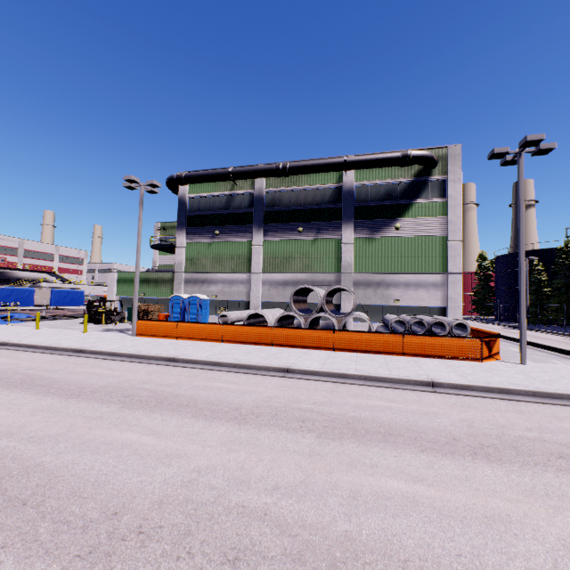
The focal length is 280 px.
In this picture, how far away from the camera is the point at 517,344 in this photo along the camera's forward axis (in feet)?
76.2

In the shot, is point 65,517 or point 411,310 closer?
point 65,517

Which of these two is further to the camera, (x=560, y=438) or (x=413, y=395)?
(x=413, y=395)

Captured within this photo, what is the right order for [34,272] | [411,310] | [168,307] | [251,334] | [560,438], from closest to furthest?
[560,438] → [251,334] → [411,310] → [168,307] → [34,272]

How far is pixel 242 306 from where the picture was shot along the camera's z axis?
26.2 metres

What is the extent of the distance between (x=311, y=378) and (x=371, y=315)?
1446 centimetres

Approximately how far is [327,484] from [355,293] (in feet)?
65.6

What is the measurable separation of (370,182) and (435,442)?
21.8 meters

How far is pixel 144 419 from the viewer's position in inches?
257

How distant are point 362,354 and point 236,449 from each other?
395 inches

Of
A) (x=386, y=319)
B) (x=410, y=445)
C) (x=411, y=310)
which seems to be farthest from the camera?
(x=411, y=310)

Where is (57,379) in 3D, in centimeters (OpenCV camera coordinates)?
(-747, 311, 935)

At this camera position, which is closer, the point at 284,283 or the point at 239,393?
the point at 239,393

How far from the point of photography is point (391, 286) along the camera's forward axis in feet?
75.1

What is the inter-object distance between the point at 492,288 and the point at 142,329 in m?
68.9

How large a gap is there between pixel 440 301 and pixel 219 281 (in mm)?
18819

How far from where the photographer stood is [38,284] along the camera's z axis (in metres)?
63.3

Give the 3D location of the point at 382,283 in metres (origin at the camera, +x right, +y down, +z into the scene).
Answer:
(7.90, -0.11, 23.08)

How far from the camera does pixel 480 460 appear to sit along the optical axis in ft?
17.1

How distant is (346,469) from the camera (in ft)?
15.8

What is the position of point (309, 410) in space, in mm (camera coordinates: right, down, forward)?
(635, 3245, 7391)

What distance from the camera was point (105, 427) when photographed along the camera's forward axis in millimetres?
6070

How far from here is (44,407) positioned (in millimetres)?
7062
